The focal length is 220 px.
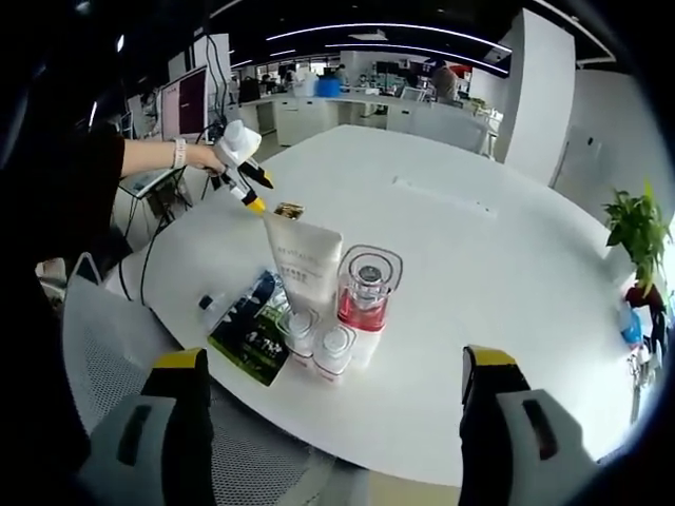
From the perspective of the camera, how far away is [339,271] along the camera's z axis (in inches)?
5.57

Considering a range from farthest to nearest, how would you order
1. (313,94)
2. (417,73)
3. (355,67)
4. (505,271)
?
(355,67) > (417,73) > (313,94) > (505,271)

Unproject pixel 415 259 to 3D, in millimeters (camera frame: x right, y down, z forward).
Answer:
(134, 12, 359)

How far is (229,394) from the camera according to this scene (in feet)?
0.682

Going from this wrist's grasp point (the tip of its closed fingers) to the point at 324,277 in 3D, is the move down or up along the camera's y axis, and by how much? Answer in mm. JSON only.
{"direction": "up", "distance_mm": 38}

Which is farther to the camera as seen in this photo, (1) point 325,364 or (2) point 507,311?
(2) point 507,311

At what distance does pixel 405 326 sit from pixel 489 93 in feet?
17.252

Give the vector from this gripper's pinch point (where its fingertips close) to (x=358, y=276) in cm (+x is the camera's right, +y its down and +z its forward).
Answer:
(0.2, -4.1, 0.7)

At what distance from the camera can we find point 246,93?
2.625 m

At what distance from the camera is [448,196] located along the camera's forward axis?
515mm

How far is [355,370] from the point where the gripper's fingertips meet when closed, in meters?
0.135

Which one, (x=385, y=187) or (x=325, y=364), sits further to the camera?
(x=385, y=187)

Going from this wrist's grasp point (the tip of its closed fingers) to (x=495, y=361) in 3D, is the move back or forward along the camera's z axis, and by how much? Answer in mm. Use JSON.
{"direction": "back", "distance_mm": 56}

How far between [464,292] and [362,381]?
0.210 m

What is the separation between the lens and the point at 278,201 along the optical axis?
0.494m

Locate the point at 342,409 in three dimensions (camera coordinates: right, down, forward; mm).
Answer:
(7, 172, 200)

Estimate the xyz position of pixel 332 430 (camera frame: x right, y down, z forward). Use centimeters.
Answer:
(-0.3, 19.0, 18.1)

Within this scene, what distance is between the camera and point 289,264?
15.6 centimetres

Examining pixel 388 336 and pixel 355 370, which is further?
pixel 388 336

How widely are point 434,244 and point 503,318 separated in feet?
0.620

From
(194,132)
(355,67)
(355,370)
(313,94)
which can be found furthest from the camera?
(355,67)

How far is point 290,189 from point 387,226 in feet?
0.864

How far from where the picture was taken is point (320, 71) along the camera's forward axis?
13.022 feet

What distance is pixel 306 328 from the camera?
15.2 cm

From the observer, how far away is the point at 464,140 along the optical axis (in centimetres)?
89.8

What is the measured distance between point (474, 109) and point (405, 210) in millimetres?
3613

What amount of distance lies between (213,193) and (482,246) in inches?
26.71
